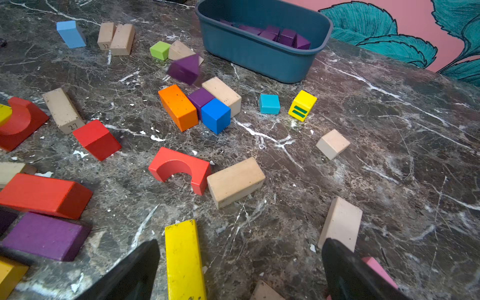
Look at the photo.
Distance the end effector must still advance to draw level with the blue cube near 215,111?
Estimated 6.7 inches.

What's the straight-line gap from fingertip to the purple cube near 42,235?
7.6 inches from the fingertips.

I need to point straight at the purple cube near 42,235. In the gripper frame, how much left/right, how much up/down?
Aligning the claw with the purple cube near 42,235 in the end effector's frame takes 7.2 inches to the left and 1.7 inches down.

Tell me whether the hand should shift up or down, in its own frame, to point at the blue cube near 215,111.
In the tool frame, the vertical direction toward the blue cube near 215,111 is up.

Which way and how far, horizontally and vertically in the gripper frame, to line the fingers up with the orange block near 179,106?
It's 3.3 inches to the left and 1.5 inches up in the gripper's frame.

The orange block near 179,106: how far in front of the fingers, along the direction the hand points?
6.7 inches.

